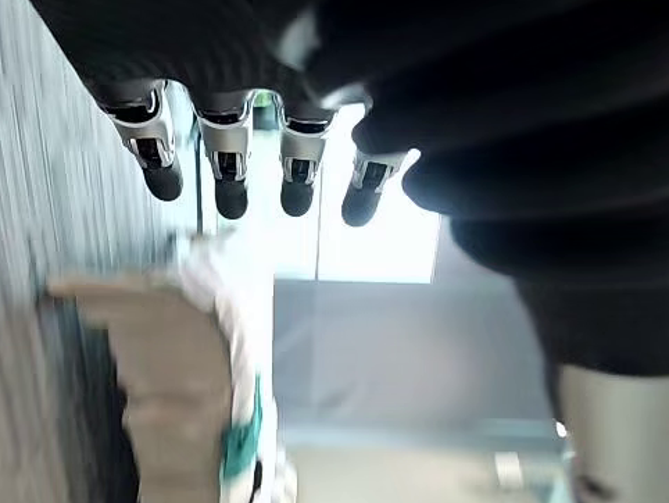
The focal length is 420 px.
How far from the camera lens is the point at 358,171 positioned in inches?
7.07

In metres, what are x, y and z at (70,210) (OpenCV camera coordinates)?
(-0.739, -0.114, 1.138)

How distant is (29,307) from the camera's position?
0.97 meters

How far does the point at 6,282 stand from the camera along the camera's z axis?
2.920 ft

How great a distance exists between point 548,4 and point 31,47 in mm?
1286

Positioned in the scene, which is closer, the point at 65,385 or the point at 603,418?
the point at 603,418

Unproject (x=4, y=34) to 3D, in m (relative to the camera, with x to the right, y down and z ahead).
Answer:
(-0.716, -0.471, 0.895)

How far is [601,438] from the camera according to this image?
152 mm

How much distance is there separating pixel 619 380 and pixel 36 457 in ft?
4.20

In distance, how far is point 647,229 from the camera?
8.4 centimetres

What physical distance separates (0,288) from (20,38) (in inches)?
22.53

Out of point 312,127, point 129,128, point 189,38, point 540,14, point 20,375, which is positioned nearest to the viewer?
point 540,14

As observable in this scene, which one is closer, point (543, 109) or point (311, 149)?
point (543, 109)

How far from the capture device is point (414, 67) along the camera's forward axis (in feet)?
0.17

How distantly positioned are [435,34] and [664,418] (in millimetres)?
150

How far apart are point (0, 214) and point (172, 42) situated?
1.07m

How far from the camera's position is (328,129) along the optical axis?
17.2 cm

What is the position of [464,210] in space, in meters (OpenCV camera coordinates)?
(0.019, -0.006, 0.064)

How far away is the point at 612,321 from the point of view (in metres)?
0.12

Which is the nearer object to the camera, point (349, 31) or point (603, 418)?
point (349, 31)

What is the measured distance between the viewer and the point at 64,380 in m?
1.10

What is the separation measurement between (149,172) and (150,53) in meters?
0.07

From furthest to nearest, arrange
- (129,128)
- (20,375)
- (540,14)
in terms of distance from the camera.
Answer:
1. (20,375)
2. (129,128)
3. (540,14)
